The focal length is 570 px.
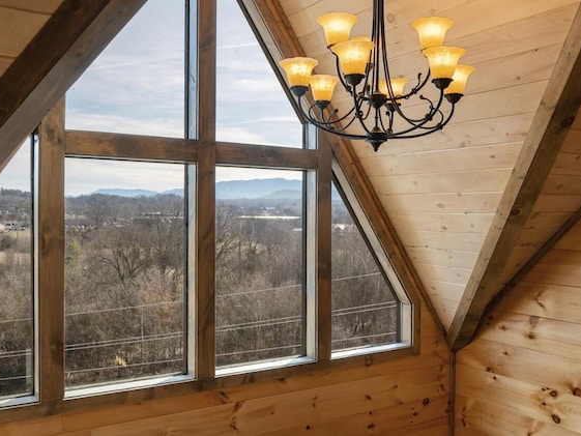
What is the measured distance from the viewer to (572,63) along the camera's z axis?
207cm

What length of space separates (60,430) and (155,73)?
1680 millimetres

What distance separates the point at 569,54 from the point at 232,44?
63.0 inches

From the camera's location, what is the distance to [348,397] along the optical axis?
3318 mm

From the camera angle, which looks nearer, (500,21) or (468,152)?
(500,21)

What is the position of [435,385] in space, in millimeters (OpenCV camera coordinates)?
(931, 1078, 3708)

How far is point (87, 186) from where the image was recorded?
2.62 m

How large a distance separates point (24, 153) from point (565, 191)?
249 centimetres

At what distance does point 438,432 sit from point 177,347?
189 cm

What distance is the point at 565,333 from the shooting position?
124 inches

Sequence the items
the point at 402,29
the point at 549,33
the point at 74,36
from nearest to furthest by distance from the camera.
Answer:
1. the point at 74,36
2. the point at 549,33
3. the point at 402,29

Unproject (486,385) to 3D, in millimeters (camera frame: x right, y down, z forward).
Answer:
(1210, 1038, 3574)

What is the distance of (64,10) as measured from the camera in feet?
4.49

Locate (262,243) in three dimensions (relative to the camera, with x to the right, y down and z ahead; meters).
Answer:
(-0.15, 0.14, 3.11)

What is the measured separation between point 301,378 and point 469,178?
4.55ft

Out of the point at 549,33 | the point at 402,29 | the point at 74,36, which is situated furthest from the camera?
the point at 402,29

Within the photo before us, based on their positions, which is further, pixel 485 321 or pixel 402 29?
pixel 485 321

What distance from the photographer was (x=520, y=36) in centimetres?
217

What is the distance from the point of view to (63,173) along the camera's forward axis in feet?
8.13

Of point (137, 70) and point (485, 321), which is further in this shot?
point (485, 321)

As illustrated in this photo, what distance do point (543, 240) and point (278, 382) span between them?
5.37 feet

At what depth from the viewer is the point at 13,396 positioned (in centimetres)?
246

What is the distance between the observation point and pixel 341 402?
10.8ft
